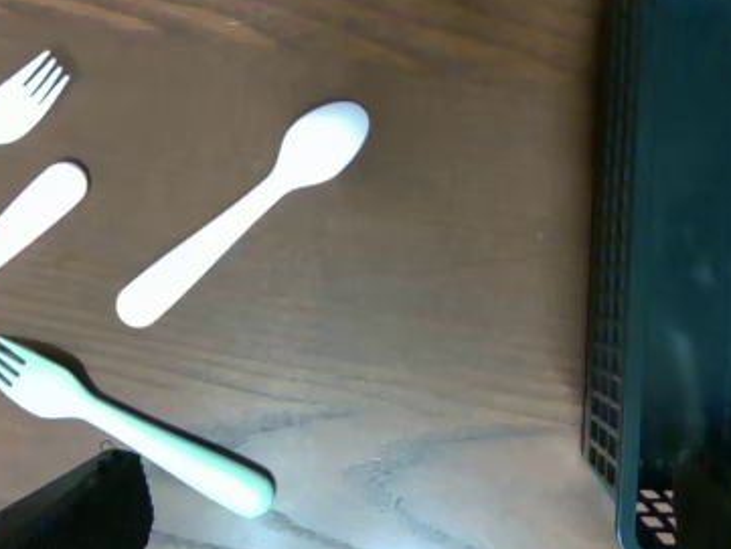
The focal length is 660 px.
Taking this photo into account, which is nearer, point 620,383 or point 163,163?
point 620,383

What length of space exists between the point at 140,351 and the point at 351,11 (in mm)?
205

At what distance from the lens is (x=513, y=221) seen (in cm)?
34.0

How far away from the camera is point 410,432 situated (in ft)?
1.111

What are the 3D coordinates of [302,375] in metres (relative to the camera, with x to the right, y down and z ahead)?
(-0.031, 0.051, 0.339)

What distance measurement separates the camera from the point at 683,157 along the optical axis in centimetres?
33.8

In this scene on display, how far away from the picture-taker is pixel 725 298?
1.107 ft

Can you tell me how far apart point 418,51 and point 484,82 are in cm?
3.9

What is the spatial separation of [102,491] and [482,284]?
0.267m

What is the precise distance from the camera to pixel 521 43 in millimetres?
341

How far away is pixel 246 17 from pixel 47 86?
0.106m

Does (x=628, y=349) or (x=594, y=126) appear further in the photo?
(x=594, y=126)

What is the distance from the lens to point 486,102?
341 mm

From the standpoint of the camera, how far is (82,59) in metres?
0.339

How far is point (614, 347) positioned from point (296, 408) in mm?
158

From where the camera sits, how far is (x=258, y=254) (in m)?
0.339

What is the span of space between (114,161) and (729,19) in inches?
13.14

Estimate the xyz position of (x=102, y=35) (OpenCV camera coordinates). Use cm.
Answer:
(-13.4, -12.3, 33.9)

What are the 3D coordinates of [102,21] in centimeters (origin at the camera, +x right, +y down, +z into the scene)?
(-13.4, -13.0, 33.9)

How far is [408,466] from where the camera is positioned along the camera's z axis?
1.111 ft
